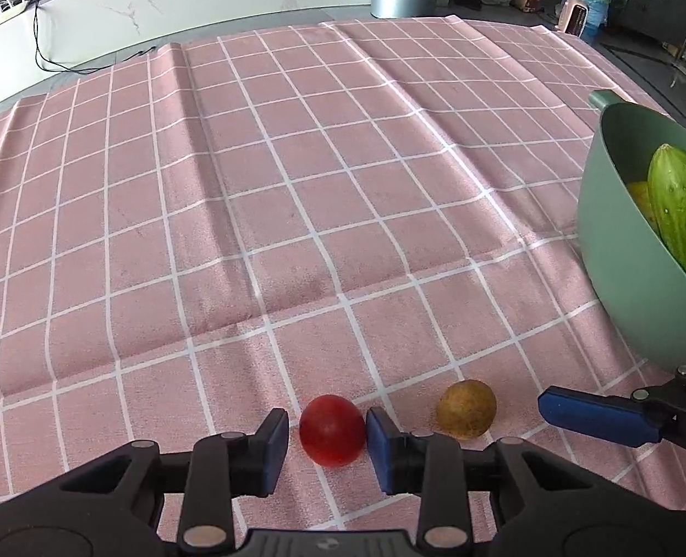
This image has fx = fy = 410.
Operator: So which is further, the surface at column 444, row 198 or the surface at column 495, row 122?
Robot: surface at column 495, row 122
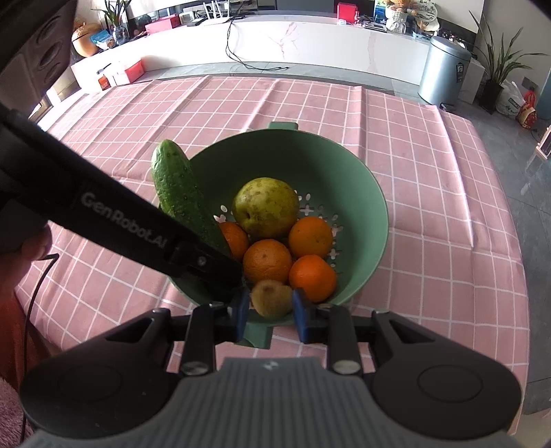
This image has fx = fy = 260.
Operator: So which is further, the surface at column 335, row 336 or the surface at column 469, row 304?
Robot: surface at column 469, row 304
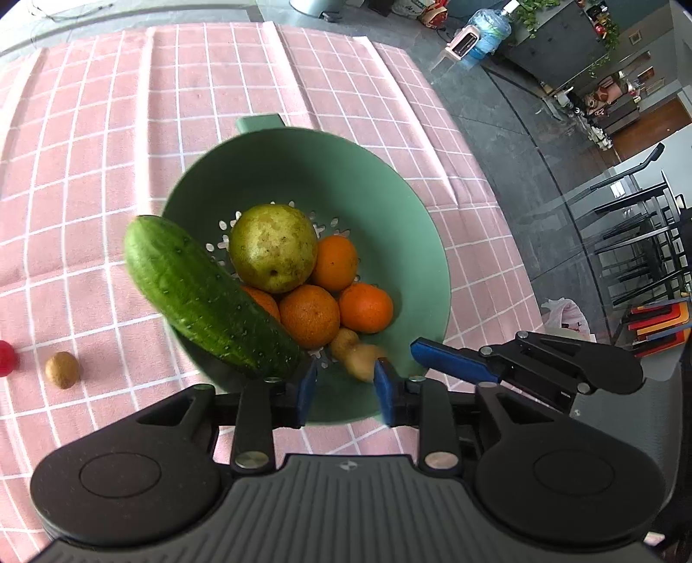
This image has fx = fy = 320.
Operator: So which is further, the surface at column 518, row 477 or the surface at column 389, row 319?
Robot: surface at column 389, row 319
